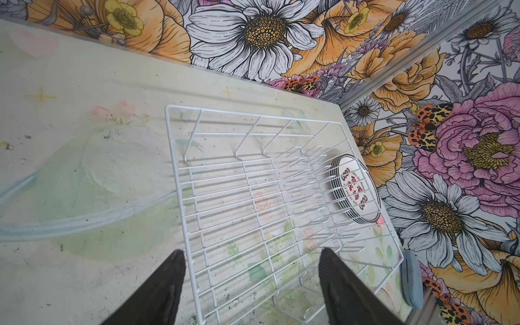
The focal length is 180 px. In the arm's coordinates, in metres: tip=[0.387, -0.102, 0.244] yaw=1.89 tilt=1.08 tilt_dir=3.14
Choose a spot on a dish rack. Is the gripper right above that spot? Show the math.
Dish rack: at (262, 213)
Going straight down, the gripper lands at: (170, 267)
Offset right in the picture ≈ 0.166 m
Offset up in the picture ≈ 0.092 m
Picture right, in the arm's axes = (cos(yaw), sin(yaw)) = (cos(1.89), sin(1.89)) = (-0.314, 0.949)
Picture up, in the arm's axes = (-sin(yaw), cos(yaw)) = (-0.949, -0.314)
Move = offset right × picture right + offset up × picture up = 0.166 × (-0.314, 0.949) + 0.092 × (-0.949, -0.314) = (-0.139, 0.129) m
Target = tip + move = (0.387, -0.102) + (-0.139, 0.129) = (0.248, 0.027) m
Length of the move = √((-0.139)² + 0.129²) = 0.190 m
Lined up (within 0.02 m)? 0.190 ≥ 0.02, so no
